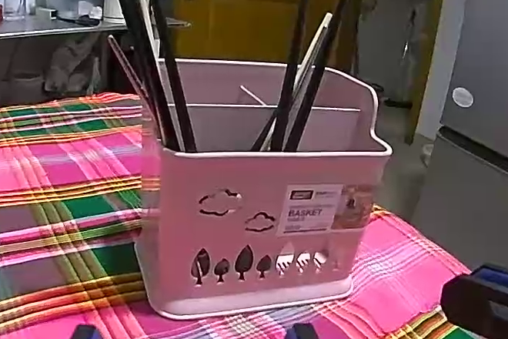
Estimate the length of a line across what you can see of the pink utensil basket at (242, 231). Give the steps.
Real size ≈ 17.0 cm
Opposite edges: (257, 308), (270, 64)
Size in pixels = √((270 − 257)² + (308 − 64)²) = 244 px
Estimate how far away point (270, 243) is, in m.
0.284
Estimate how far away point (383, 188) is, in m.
2.225
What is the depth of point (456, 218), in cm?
106.7
